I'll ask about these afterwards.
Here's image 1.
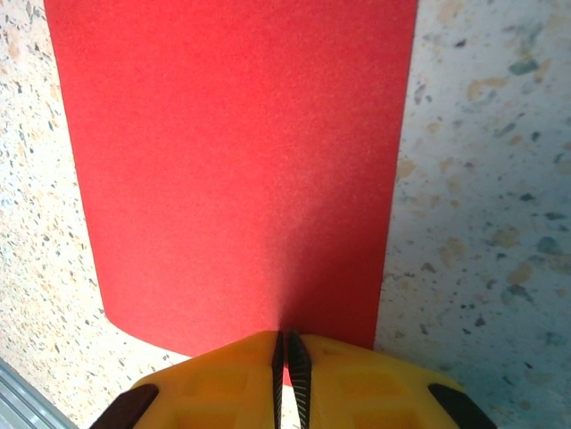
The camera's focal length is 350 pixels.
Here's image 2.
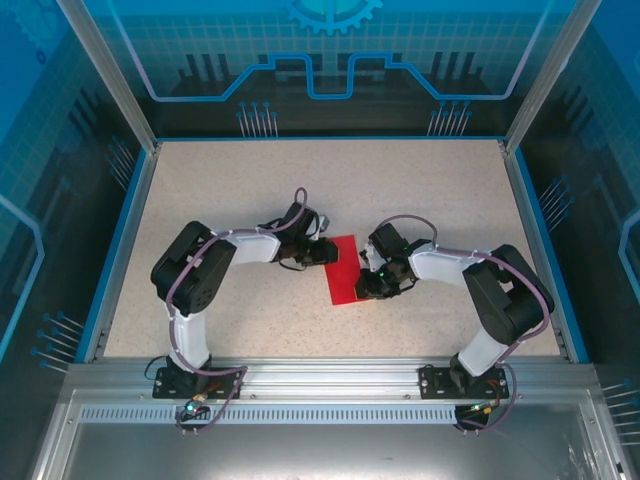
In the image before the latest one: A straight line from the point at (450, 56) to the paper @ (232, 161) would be 4.8 centimetres long.
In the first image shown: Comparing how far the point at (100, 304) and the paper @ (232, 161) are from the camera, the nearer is the paper @ (232, 161).
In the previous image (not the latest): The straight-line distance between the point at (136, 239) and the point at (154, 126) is 3.9 centimetres.
